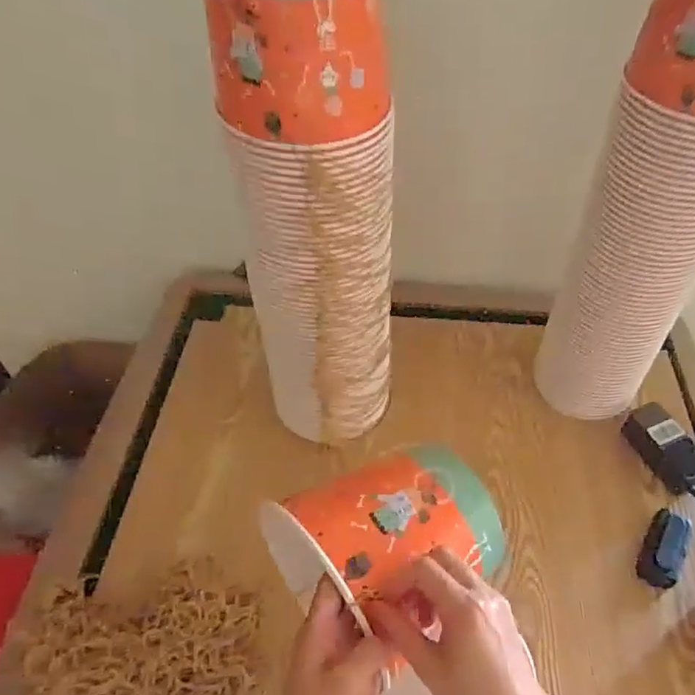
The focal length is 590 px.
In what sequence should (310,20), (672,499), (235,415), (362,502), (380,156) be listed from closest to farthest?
(362,502) → (310,20) → (380,156) → (672,499) → (235,415)

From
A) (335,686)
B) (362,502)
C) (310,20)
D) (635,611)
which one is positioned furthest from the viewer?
(635,611)

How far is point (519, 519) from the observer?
0.768m

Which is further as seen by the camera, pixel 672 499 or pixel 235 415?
pixel 235 415

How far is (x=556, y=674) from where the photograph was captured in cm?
61.8

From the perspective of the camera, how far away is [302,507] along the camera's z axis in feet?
1.339

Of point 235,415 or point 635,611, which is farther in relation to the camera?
point 235,415

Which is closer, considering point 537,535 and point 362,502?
point 362,502

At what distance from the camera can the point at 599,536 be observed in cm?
73.8

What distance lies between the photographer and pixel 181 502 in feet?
2.616

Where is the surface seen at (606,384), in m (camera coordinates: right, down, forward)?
(0.377, 0.057, 0.804)

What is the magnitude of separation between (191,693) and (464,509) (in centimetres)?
38.5

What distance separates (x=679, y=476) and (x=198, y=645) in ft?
2.152

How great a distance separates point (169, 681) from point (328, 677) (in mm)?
377

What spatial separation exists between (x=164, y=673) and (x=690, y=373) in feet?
2.812

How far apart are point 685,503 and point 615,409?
16.5cm

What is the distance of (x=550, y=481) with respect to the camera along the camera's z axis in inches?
31.51

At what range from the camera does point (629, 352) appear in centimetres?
76.9

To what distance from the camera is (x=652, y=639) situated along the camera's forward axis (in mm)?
626

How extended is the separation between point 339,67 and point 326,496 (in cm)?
33.7

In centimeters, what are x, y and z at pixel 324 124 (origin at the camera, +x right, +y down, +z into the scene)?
(-1.4, -18.2, 52.7)

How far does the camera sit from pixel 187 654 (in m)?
0.623

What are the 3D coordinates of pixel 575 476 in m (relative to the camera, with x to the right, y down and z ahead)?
(0.332, 0.191, 0.799)
